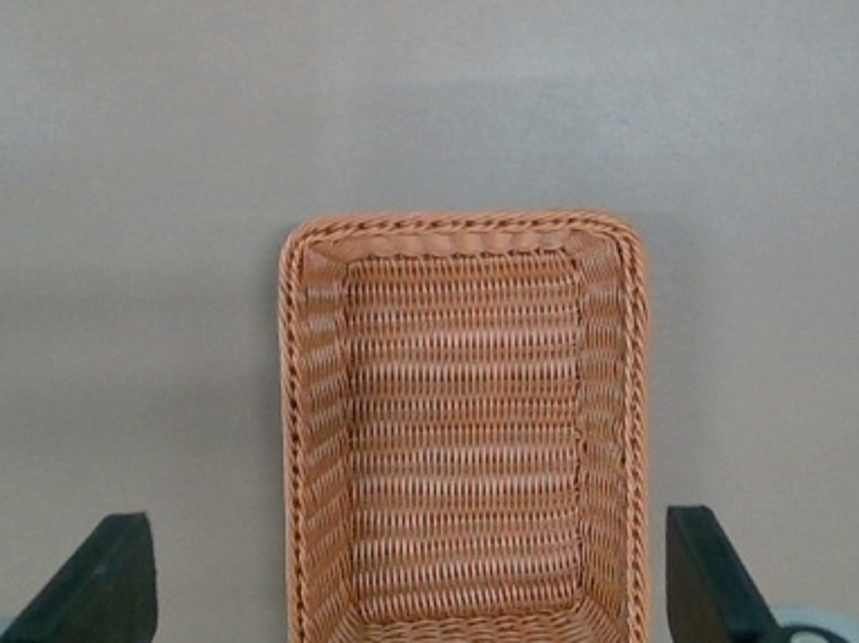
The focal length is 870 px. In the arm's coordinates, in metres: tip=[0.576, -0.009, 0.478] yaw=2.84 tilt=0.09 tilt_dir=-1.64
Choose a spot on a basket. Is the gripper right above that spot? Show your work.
Basket: pixel (464, 225)
Spot straight below the gripper: (462, 271)
Gap right in the picture ≈ 0.003 m
Gap up in the picture ≈ 0.035 m
Picture right, in the arm's axes = (cos(yaw), sin(yaw)) = (cos(2.84), sin(2.84)) = (-0.955, 0.297)
Picture up, in the arm's axes = (-sin(yaw), cos(yaw)) = (-0.297, -0.955)
Move = gap right · picture right + gap up · picture up = 0.003 · (-0.955, 0.297) + 0.035 · (-0.297, -0.955) = (-0.013, -0.033) m
Goal = tip + move = (0.576, -0.009) + (-0.013, -0.033) = (0.563, -0.042) m
Distance to move = √((-0.013)² + (-0.033)²) = 0.035 m
Lined up (within 0.02 m)? 0.035 ≥ 0.02, so no
